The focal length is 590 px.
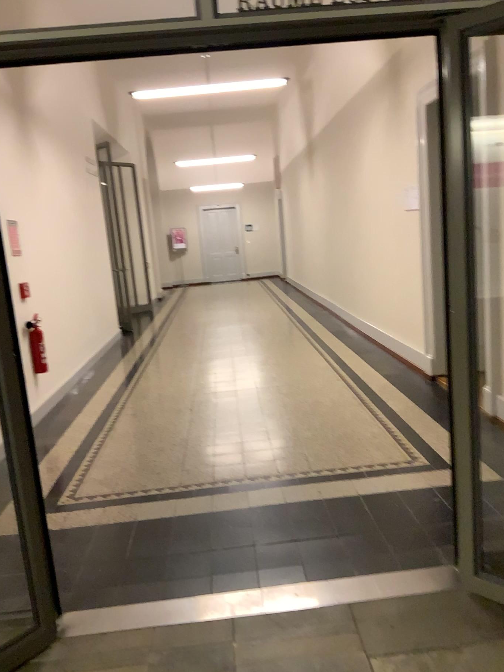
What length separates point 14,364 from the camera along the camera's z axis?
6.80 ft

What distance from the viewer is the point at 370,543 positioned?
271 centimetres

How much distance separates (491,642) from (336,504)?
115 cm

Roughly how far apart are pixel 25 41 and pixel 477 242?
3.03 metres

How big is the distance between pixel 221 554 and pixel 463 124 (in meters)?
2.08

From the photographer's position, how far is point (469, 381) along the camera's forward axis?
2.16 m

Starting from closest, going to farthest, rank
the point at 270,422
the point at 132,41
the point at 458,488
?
the point at 132,41 < the point at 458,488 < the point at 270,422

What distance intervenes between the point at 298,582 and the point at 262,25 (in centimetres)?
215

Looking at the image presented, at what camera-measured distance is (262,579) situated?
251 cm

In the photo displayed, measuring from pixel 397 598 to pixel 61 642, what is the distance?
1.30 meters

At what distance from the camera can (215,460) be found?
385cm

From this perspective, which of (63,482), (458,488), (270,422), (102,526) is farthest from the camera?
(270,422)

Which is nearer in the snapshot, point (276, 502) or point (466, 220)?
point (466, 220)

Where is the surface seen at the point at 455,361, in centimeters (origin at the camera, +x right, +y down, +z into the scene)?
(75, 9, 217)

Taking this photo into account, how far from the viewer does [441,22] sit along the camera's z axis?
6.66 ft

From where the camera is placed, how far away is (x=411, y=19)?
2.03m

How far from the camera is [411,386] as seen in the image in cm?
497

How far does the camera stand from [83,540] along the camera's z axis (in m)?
2.98

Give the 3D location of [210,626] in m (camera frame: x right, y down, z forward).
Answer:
(-0.16, 1.09, 2.23)

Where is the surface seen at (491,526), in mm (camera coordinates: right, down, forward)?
(994, 793, 2448)

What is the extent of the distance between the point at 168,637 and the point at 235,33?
2180mm

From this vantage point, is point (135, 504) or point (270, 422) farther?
point (270, 422)

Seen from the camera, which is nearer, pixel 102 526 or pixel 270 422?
pixel 102 526
